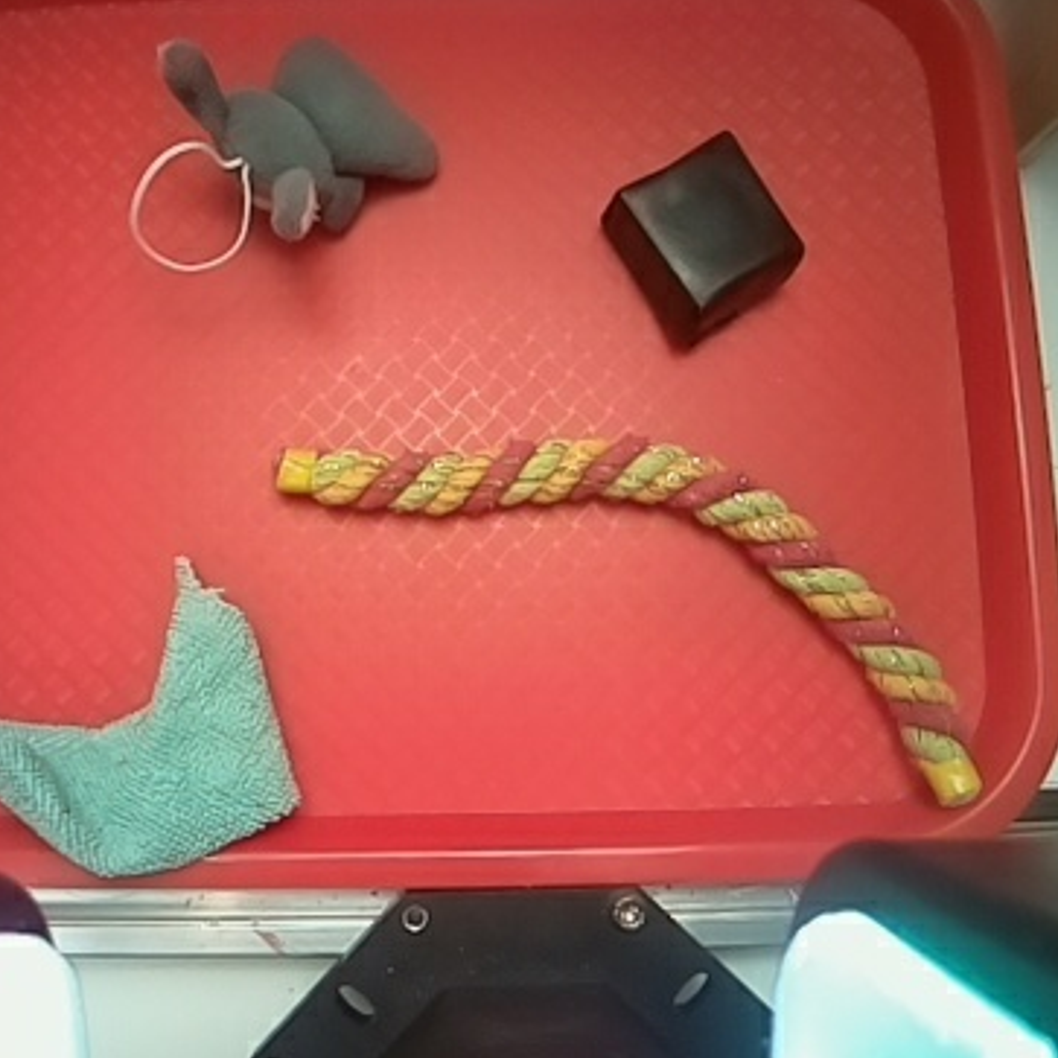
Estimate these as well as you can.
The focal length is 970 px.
Input: Can you estimate how wide the black block actually is? Measure in mm.
Output: 47 mm
Input: Find the real distance, not the image one, between the grey plush toy at column 292, row 144 and the red tray at column 377, row 837. Measure in mm.
Output: 211 mm
Input: Let me know the depth of the light blue cloth. Measure in mm.
Output: 290 mm
Input: What depth does the camera see the red tray at? Measure in mm.
Output: 292 mm
Input: Could you work out the distance between the light blue cloth at column 120, row 741 and the black block at column 703, row 231? Measure in mm.
Output: 236 mm
